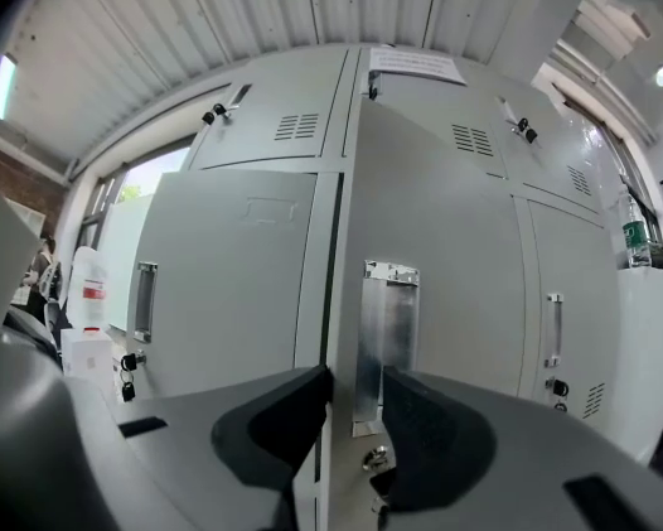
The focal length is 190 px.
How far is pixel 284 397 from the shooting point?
0.063m

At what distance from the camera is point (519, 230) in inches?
7.37

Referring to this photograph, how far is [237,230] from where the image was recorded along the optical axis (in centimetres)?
23.3

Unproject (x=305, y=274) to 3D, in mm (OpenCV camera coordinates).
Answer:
(-30, 10, 220)

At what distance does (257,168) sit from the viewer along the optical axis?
0.879 ft

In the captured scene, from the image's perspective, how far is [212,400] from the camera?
5.2 cm

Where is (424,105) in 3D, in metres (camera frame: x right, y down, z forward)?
(0.155, -0.289, 0.258)

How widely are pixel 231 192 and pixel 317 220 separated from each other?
0.419 feet

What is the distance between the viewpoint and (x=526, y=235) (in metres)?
0.185

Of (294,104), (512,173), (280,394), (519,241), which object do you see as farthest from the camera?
(294,104)

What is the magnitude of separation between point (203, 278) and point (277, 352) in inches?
5.10

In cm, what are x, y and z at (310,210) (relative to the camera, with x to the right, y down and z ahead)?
(-2.7, -7.0, 23.8)

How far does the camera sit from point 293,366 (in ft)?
0.658

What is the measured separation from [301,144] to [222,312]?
0.258 meters

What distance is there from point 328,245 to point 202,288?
16.5 cm

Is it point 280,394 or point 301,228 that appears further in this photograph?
point 301,228

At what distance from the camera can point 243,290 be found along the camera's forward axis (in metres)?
0.219

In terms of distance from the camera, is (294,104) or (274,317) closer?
(274,317)

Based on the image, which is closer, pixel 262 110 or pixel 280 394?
pixel 280 394

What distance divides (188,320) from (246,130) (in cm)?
32.2

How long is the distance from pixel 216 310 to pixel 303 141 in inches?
10.47

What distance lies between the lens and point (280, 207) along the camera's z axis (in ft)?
0.787

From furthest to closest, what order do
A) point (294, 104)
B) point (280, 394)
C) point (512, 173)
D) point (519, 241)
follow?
point (294, 104) > point (512, 173) > point (519, 241) > point (280, 394)
